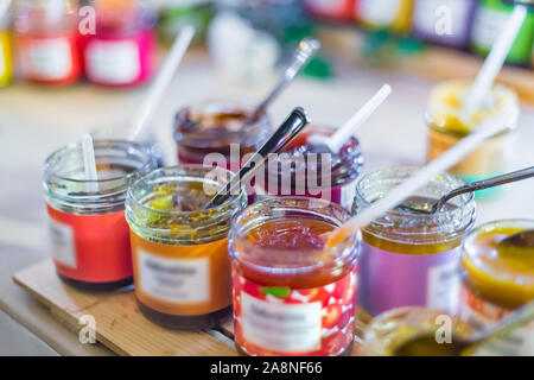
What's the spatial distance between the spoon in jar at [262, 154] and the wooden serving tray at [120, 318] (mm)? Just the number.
142
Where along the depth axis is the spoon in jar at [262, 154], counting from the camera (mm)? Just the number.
666
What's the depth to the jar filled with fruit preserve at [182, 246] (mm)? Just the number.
663
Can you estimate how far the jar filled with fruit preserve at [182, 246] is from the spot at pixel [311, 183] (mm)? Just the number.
99
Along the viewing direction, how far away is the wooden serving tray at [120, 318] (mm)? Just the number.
707
